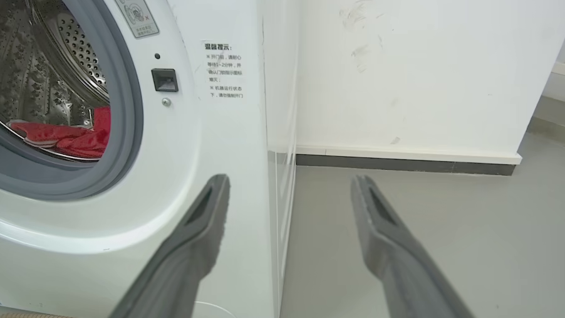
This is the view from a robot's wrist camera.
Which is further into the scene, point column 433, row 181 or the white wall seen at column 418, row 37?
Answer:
point column 433, row 181
